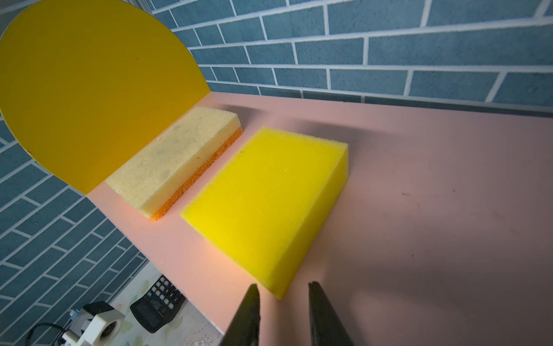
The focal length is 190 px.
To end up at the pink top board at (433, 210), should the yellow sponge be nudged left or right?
right
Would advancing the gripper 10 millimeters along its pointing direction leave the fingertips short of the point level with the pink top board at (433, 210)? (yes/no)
yes
